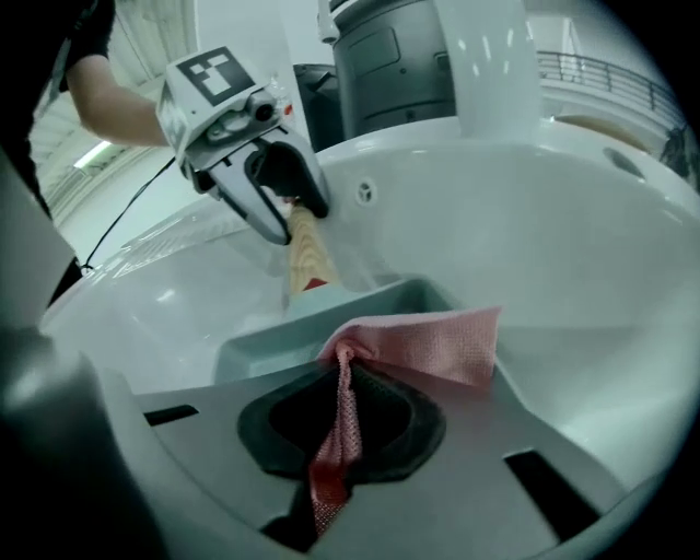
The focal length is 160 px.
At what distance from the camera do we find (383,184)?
0.114m

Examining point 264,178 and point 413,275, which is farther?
point 264,178

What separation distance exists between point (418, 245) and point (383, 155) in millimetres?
70

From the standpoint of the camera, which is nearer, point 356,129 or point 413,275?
point 413,275

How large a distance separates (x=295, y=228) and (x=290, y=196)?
0.213ft

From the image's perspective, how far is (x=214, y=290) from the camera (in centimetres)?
16.4

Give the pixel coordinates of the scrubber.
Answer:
[427, 342]

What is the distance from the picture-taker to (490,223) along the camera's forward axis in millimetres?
66

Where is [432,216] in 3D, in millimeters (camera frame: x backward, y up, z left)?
(-93, 39, -53)

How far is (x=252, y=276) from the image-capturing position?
0.606ft

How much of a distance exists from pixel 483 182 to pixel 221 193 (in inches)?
7.34

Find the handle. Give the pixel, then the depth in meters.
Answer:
(307, 257), 0.133 meters

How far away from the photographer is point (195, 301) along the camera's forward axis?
151 mm

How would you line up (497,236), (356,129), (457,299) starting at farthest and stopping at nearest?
1. (356,129)
2. (457,299)
3. (497,236)

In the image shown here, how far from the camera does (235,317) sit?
0.548 feet

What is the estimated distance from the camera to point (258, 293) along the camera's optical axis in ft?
0.605

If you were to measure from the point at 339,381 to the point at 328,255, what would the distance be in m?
0.096

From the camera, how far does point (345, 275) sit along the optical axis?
0.625ft

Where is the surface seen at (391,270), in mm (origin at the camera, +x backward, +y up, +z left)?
(-143, 6, -38)
